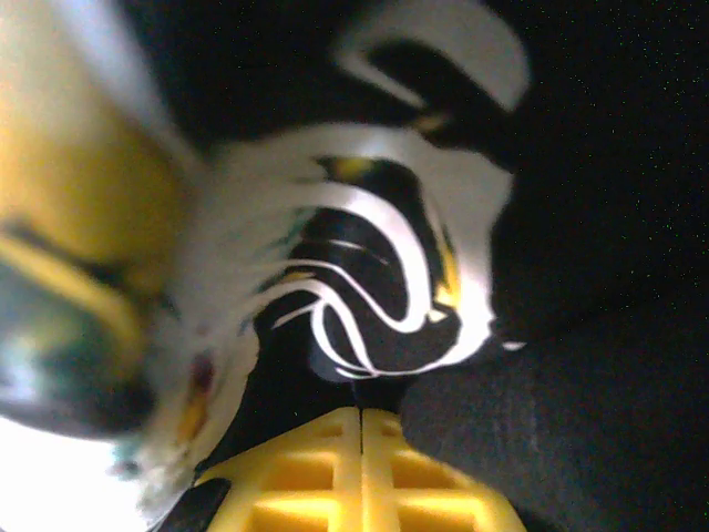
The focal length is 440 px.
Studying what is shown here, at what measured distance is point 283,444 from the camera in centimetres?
7.4

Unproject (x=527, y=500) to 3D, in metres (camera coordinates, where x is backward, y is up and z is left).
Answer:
(-0.050, -0.027, -0.020)

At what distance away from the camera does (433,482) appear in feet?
0.232

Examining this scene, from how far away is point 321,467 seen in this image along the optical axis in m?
0.071

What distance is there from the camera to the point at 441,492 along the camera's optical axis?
60 millimetres

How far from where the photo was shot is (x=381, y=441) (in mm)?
75

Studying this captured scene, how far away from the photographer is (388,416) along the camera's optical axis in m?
0.085

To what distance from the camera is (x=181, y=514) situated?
0.056 metres

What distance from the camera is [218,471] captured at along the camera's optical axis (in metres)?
0.066

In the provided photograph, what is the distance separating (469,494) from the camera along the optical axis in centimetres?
5.9

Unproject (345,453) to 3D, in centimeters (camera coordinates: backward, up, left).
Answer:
(-7.1, -3.0, 0.2)

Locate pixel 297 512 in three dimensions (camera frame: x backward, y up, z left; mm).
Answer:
(-59, -33, 8)
